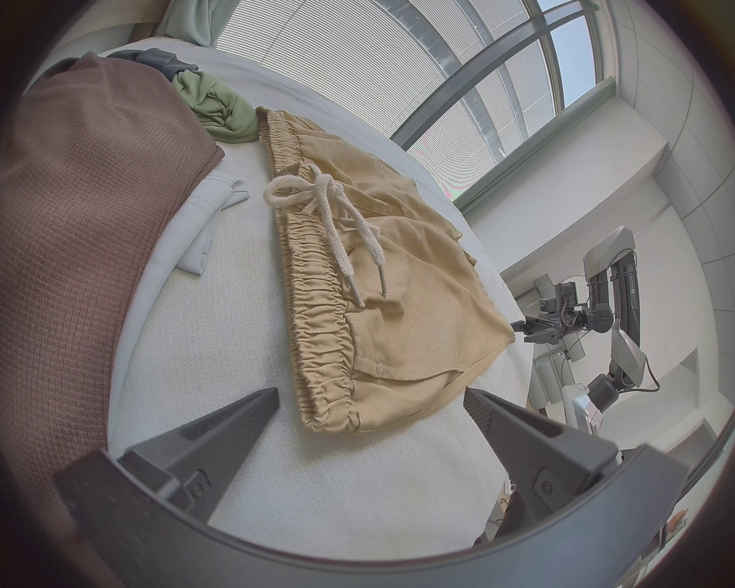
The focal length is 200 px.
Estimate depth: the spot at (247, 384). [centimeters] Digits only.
7.7

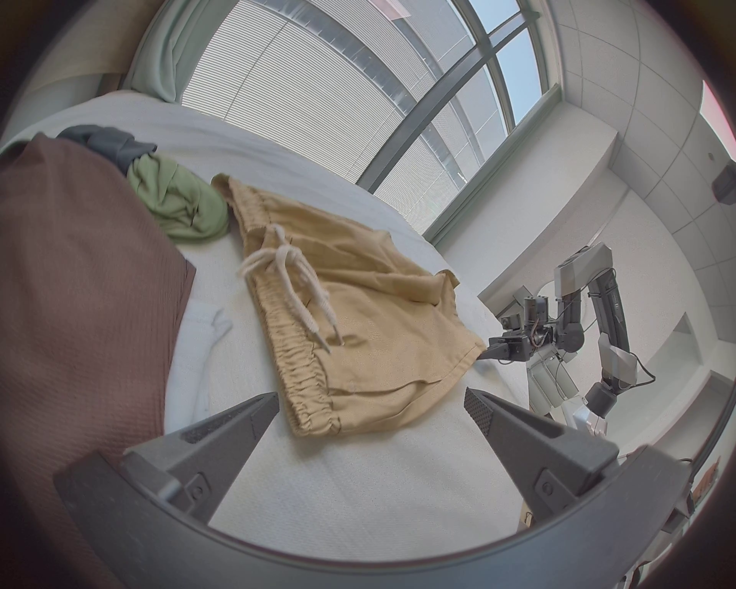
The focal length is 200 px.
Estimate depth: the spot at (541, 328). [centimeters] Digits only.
34.1

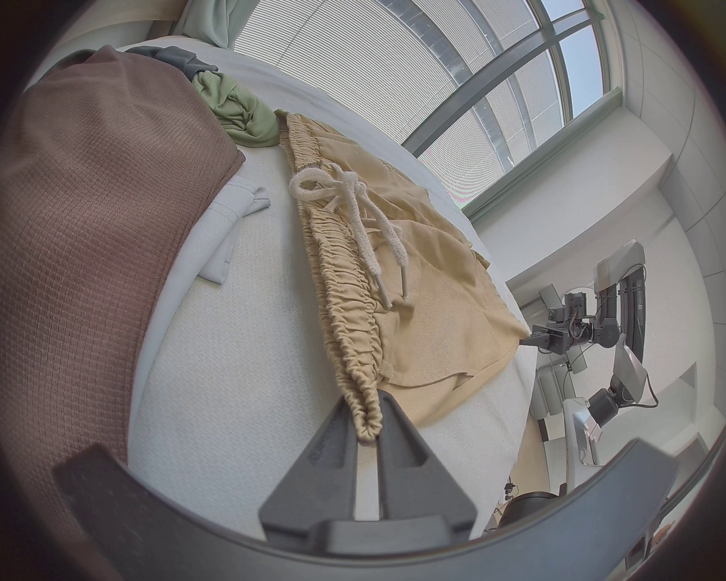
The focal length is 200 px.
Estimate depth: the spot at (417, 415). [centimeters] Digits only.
11.5

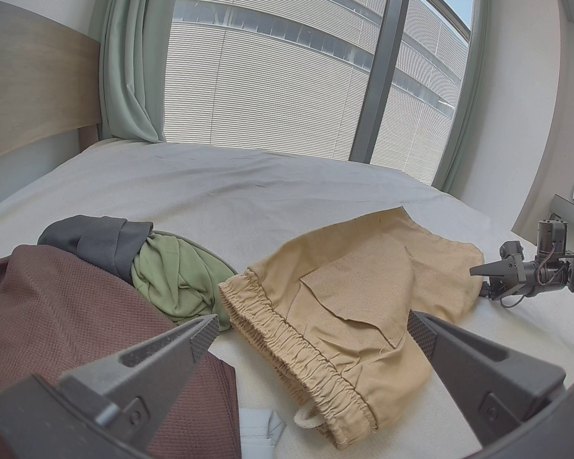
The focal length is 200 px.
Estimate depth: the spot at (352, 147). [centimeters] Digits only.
140.4

